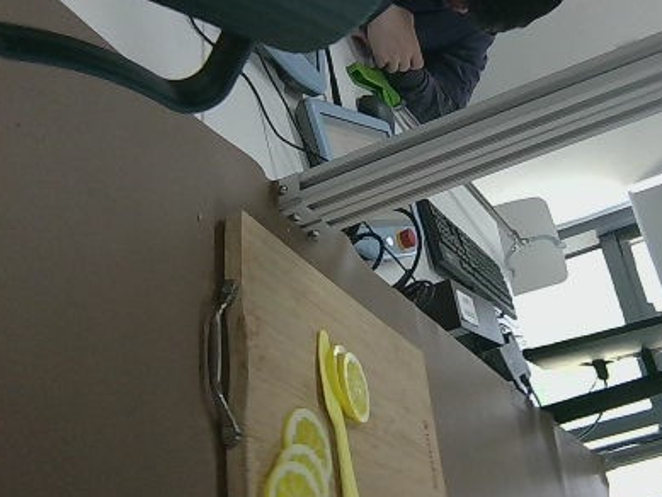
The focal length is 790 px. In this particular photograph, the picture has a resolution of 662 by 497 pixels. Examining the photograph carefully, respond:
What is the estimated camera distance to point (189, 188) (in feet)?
1.91

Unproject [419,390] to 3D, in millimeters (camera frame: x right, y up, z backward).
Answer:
(91, -146, -806)

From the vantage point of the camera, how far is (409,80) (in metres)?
1.47

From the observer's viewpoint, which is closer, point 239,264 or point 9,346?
point 9,346

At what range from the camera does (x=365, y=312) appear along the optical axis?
2.454 feet

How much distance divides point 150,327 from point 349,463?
0.20m

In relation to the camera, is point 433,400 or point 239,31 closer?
point 239,31

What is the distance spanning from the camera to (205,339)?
537mm

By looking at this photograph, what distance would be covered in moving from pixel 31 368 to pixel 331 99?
2.809 ft

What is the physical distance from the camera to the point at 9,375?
0.39 m

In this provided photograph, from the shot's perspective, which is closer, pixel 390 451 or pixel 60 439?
pixel 60 439

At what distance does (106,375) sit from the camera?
1.463 feet

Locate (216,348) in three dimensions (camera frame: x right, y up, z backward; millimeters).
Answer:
(-74, -65, -529)

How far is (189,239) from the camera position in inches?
22.11

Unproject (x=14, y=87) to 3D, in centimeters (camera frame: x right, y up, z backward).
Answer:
(-17.3, 8.9, -45.8)

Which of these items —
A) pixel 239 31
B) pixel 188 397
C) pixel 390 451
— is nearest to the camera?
pixel 239 31

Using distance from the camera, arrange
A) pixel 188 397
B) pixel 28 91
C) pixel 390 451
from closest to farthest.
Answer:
1. pixel 28 91
2. pixel 188 397
3. pixel 390 451

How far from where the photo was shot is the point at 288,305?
618 mm

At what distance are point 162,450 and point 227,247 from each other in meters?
0.17

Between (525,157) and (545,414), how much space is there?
822mm

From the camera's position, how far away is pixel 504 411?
1.12 meters

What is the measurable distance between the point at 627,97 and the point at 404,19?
883mm

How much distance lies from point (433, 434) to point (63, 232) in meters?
0.47
